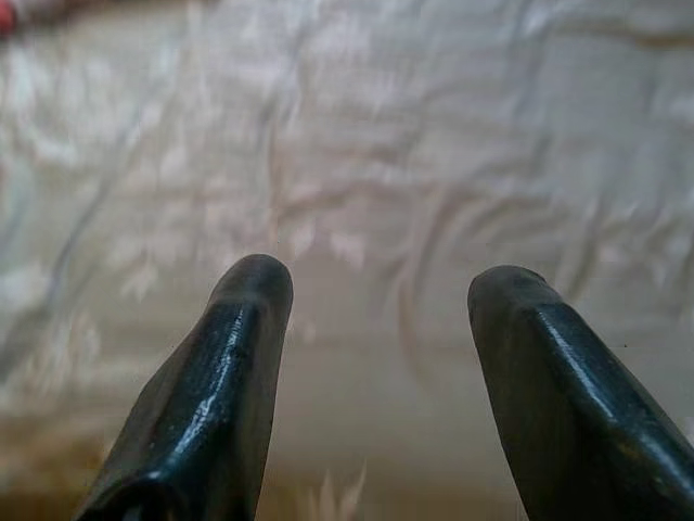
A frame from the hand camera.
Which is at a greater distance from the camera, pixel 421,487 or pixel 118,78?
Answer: pixel 118,78
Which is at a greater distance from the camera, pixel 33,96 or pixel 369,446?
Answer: pixel 33,96
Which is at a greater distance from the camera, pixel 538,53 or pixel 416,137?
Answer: pixel 538,53
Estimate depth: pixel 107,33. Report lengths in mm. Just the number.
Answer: 525
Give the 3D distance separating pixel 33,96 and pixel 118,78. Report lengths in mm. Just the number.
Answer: 87
